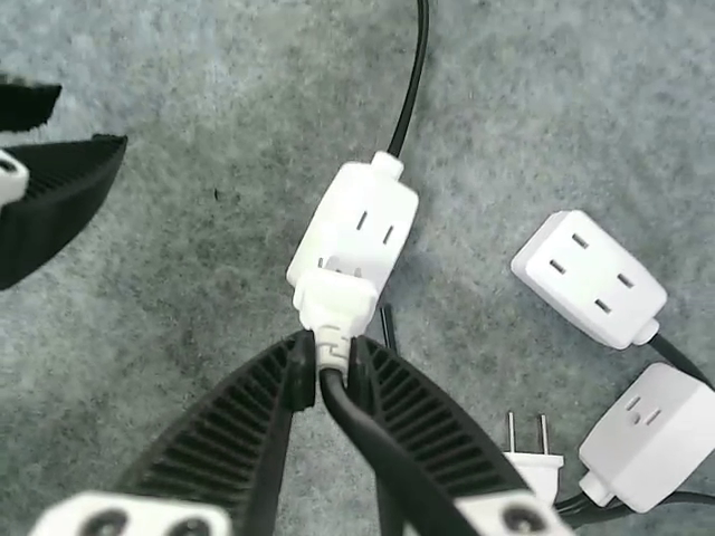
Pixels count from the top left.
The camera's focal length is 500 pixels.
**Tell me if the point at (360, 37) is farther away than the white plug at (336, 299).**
Yep.

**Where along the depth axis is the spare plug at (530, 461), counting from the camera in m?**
0.185 meters.

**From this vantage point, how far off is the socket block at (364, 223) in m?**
0.169 meters.

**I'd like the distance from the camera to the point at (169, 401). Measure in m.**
0.193 meters.

